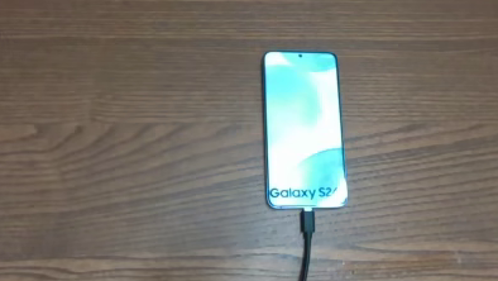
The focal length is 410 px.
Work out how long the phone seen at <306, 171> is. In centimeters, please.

15.6

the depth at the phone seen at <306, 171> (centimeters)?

38.7

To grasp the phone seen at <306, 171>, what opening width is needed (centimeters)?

7.4

